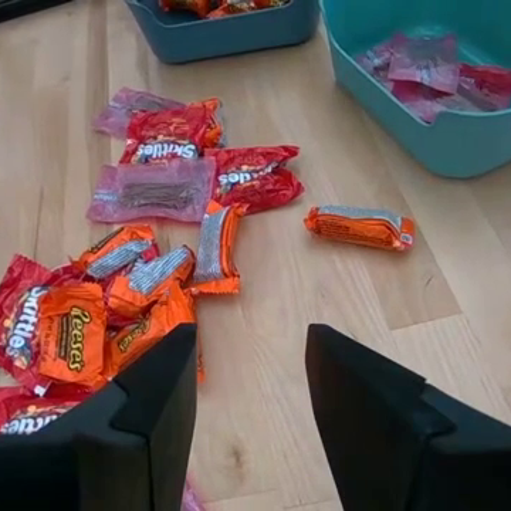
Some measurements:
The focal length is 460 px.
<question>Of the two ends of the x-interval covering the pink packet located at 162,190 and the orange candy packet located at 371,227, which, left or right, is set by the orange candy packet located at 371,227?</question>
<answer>right</answer>
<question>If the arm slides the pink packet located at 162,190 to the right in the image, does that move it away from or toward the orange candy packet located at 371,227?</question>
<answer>toward</answer>
